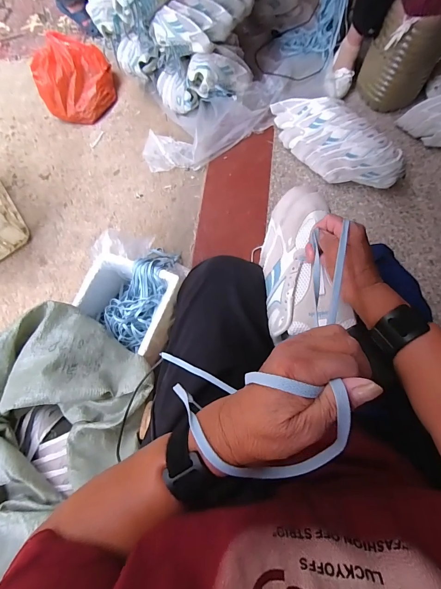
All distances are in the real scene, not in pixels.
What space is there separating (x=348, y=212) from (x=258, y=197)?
286mm

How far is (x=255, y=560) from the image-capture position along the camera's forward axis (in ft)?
0.604

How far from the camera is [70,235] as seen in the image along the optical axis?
1.073 m

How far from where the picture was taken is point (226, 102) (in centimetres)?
107.7

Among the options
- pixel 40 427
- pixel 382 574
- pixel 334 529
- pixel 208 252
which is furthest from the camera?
pixel 208 252

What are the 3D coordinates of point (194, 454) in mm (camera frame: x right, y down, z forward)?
(-20, 121, 235)

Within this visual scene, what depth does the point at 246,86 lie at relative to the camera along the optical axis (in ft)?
3.592

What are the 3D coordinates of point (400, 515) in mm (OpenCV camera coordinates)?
(133, 162, 228)

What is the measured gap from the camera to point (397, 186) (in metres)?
1.001

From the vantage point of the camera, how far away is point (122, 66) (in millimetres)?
1095

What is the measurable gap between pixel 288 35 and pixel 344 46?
0.253 m

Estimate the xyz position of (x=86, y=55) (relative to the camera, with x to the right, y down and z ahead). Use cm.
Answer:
(-50.8, -90.5, 117.5)

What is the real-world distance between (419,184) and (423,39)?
0.397 metres

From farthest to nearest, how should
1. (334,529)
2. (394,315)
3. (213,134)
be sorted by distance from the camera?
(213,134), (394,315), (334,529)

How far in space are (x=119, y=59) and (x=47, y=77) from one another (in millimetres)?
280

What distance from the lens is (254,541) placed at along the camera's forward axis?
0.194m

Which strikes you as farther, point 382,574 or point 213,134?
point 213,134

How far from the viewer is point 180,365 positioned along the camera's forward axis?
1.367ft

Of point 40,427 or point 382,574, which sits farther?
point 40,427

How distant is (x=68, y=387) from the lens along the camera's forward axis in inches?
25.82

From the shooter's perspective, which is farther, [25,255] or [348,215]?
[25,255]

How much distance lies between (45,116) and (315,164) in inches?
43.85

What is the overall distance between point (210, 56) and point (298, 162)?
435 millimetres
